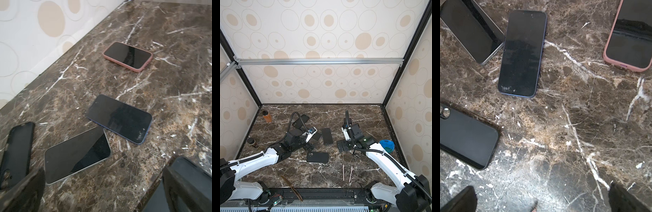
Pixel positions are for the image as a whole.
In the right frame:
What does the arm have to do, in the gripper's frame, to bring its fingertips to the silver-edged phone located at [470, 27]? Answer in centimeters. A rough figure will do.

left by 13 / up by 11 / forward by 24

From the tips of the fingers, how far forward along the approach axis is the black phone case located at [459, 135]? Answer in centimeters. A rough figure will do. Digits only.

15

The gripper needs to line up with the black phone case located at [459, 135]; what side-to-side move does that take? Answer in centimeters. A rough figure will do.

left by 15

